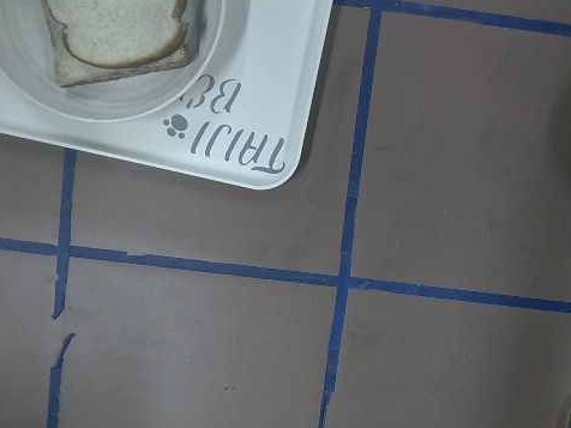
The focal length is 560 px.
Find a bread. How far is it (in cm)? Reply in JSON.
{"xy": [116, 17], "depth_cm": 44.2}
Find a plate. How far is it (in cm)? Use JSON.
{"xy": [7, 6], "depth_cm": 46.2}
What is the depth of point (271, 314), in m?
0.498
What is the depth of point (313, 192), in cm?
48.6
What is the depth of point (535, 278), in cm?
50.2
